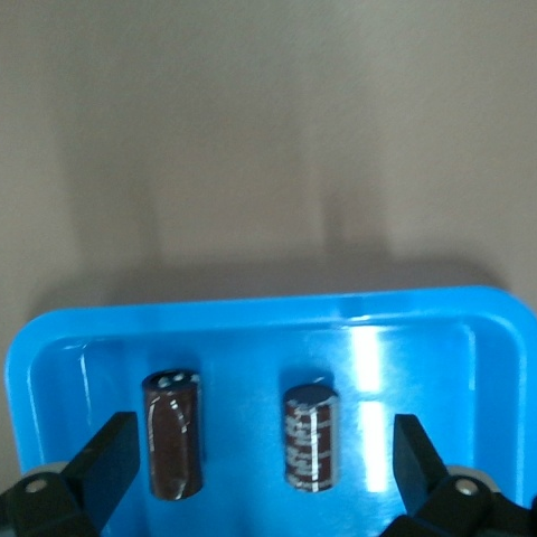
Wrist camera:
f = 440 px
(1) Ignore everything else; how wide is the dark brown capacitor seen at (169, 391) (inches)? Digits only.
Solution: 1.0
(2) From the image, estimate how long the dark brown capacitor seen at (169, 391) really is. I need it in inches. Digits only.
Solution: 2.6
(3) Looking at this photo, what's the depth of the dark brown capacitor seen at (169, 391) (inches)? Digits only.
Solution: 8.5
